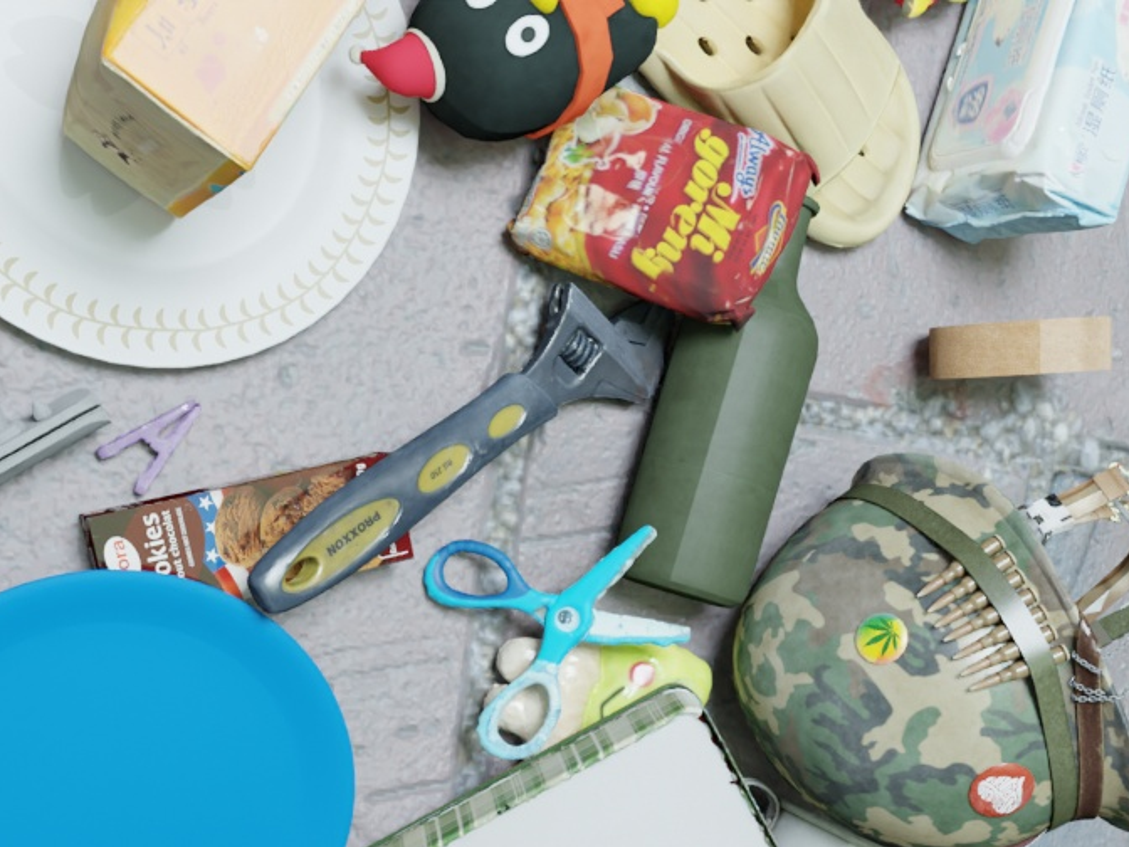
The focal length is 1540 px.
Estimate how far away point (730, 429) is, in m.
0.740
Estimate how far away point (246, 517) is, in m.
0.693
